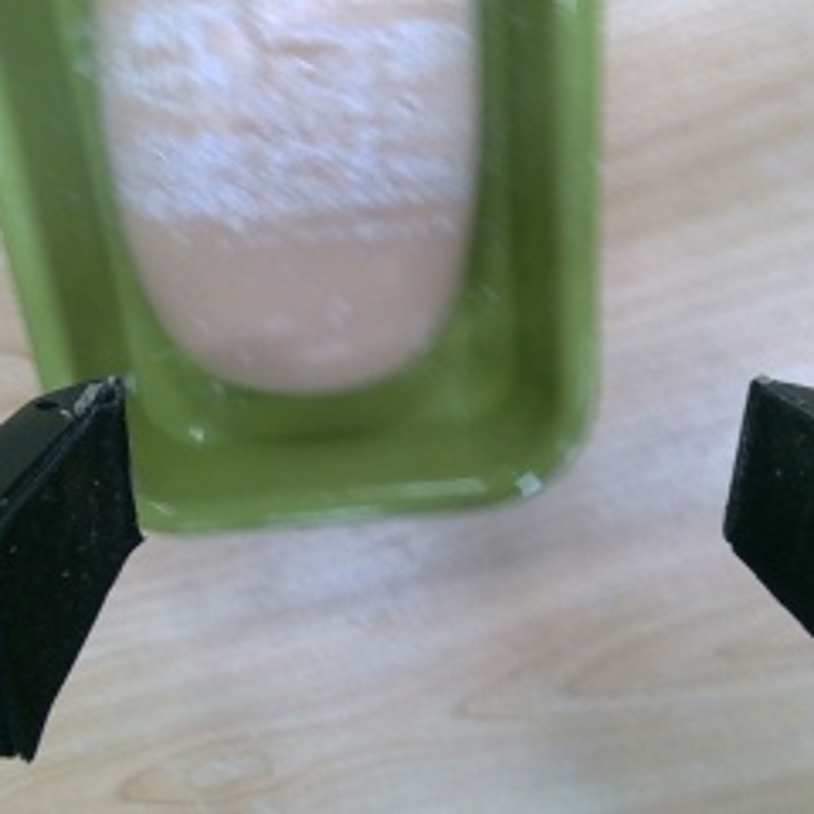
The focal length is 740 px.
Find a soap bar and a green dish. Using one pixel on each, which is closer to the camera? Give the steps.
Soap bar: at (293, 106), depth ≈ 10.6 cm
Green dish: at (452, 435), depth ≈ 14.2 cm
Depths: 10.6 < 14.2
Closer to the camera: soap bar
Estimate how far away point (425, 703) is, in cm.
19.2
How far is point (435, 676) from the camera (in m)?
0.188
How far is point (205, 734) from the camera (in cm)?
19.8
